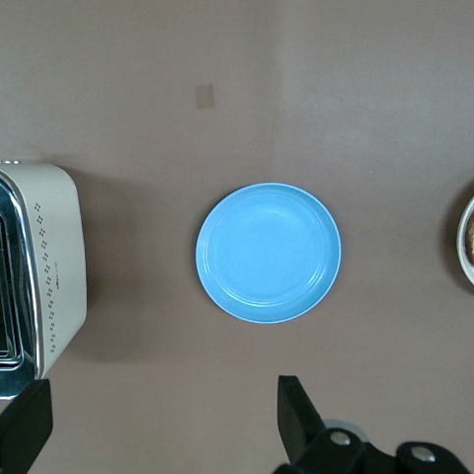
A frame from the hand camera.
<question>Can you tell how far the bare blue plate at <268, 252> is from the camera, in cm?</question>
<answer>54.0 cm.</answer>
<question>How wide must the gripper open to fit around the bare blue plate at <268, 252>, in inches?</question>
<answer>7.8 in.</answer>
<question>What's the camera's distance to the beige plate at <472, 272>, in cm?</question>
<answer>53.0 cm.</answer>
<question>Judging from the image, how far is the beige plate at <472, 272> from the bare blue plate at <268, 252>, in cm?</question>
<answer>28.6 cm.</answer>
